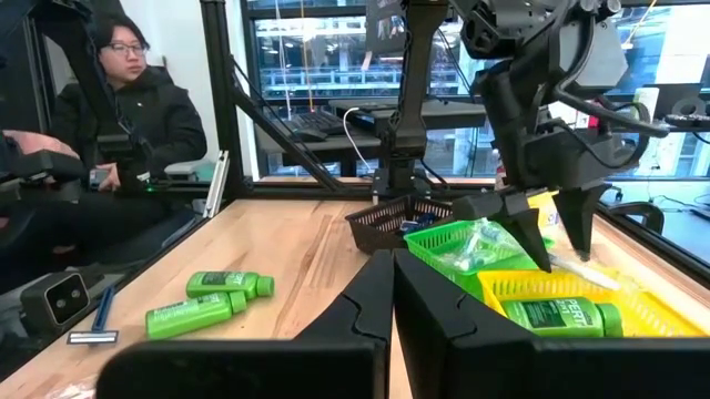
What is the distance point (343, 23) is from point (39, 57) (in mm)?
2284

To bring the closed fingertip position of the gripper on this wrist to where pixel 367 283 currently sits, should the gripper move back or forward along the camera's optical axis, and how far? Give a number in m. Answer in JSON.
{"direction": "back", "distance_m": 0.030}

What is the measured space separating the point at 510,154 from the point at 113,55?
1.628m

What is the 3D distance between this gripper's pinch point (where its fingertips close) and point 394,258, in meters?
0.014

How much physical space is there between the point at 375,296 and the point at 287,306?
1.237ft

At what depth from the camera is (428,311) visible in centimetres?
6.7

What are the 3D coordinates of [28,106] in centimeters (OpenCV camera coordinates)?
(-200.0, -55.5, 212.5)

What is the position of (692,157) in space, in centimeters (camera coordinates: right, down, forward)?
(316.2, -39.8, 339.6)

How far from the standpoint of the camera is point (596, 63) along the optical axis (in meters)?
0.269

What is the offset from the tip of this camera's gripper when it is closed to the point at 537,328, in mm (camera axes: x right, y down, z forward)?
(139, 92, 195)

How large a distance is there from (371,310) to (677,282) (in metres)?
0.561

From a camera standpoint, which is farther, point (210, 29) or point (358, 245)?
point (210, 29)

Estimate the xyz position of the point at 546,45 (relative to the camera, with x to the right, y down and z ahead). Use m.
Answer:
(0.144, -0.120, 0.278)

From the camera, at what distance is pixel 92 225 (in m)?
1.251

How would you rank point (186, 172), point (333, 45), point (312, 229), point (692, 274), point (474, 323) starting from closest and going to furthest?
point (474, 323)
point (692, 274)
point (312, 229)
point (186, 172)
point (333, 45)

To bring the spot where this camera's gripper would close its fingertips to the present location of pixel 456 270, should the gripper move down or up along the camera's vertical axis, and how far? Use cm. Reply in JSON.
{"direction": "down", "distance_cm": 5.8}

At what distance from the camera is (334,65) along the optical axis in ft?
11.381

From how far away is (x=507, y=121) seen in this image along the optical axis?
0.336 metres

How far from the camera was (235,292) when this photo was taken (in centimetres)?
41.8

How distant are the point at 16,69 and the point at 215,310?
2.648m

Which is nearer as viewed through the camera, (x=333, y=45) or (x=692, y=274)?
(x=692, y=274)

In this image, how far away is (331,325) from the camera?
0.201 feet

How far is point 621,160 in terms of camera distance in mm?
296

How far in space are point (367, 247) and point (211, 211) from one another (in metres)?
0.366

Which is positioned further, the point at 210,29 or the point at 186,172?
the point at 186,172

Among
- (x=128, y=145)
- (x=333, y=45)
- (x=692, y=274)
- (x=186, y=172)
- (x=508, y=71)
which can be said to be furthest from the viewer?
(x=333, y=45)

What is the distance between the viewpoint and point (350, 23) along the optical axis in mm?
3344
